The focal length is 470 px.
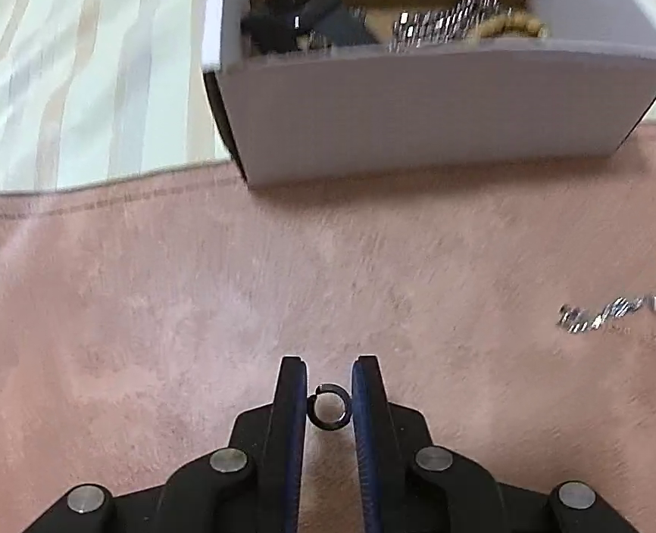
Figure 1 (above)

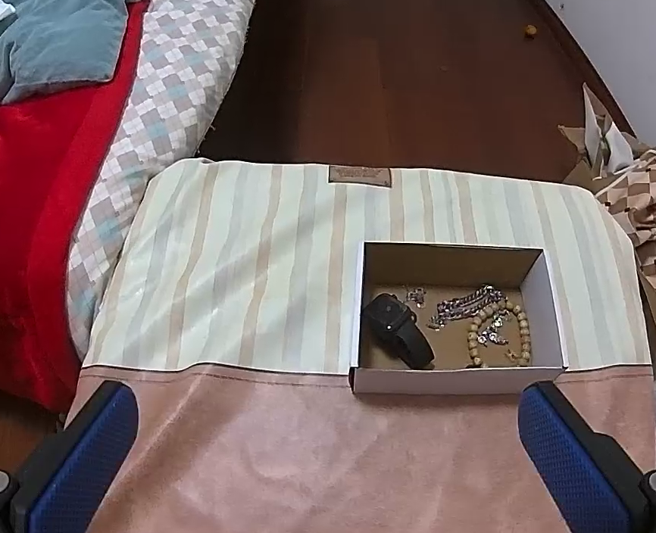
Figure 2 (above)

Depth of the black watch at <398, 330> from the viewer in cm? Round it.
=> It's 39 cm away.
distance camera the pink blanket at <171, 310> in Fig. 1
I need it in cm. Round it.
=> It's 17 cm away.
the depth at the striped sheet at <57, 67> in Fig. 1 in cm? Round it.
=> The striped sheet at <57, 67> in Fig. 1 sits about 22 cm away.
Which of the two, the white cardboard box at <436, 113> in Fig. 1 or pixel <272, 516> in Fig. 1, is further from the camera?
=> The white cardboard box at <436, 113> in Fig. 1 is further away.
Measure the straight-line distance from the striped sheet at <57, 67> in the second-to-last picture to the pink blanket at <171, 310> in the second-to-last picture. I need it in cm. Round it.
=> Approximately 17 cm.
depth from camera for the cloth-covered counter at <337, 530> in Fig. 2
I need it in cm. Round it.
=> That's 34 cm.
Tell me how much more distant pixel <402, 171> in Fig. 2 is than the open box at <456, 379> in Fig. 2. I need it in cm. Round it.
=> By about 19 cm.
